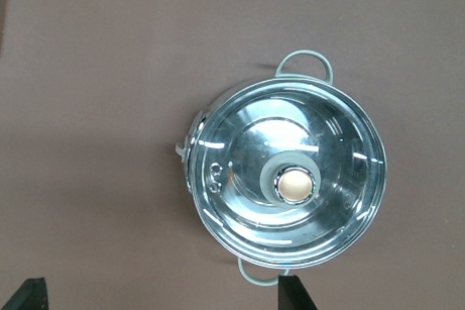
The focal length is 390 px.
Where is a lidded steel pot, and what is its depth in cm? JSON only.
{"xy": [287, 183], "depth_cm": 43.7}
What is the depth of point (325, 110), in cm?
51.6
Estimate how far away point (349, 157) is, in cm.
53.5
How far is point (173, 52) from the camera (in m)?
0.603
